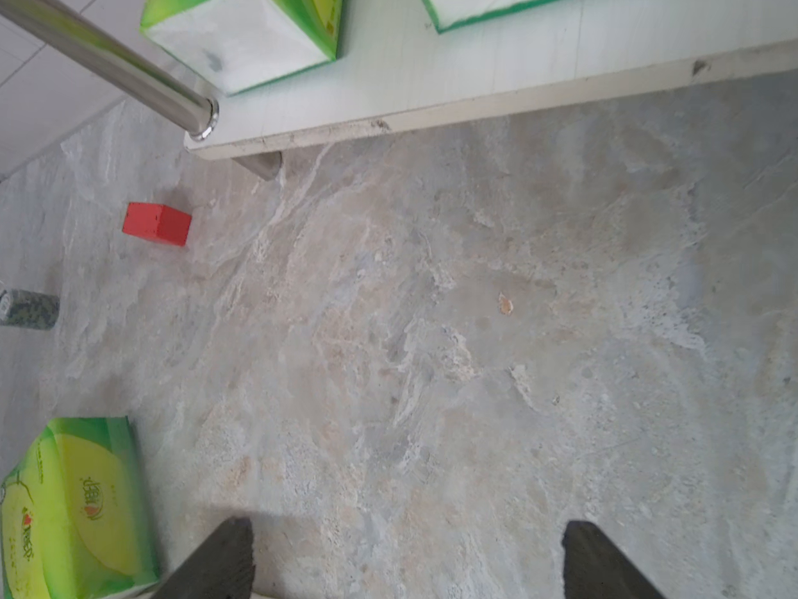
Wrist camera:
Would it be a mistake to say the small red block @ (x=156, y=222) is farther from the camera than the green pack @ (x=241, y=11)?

no

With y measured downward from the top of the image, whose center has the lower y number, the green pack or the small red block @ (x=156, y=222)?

the green pack

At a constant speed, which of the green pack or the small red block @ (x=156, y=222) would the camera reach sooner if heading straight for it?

the green pack

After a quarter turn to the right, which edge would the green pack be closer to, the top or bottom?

top

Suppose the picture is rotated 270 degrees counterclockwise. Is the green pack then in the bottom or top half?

top

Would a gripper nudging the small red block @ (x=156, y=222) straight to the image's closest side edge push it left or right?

left

